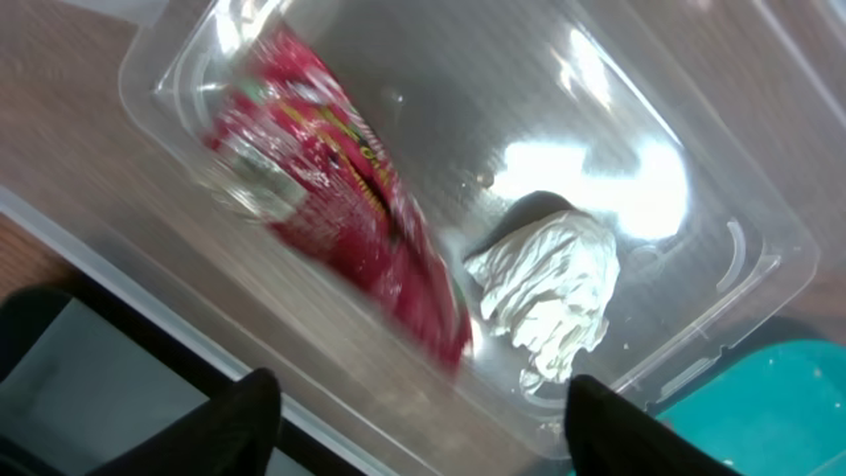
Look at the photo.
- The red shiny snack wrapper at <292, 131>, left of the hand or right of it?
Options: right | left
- left
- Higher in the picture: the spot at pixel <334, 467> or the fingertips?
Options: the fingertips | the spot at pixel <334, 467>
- the fingertips
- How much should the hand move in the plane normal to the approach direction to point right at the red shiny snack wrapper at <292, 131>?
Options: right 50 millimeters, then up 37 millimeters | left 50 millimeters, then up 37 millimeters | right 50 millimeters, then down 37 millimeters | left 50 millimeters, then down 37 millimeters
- left 50 millimeters, then up 37 millimeters
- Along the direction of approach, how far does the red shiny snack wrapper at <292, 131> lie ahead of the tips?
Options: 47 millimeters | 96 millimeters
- 96 millimeters
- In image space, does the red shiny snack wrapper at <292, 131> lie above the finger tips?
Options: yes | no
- yes
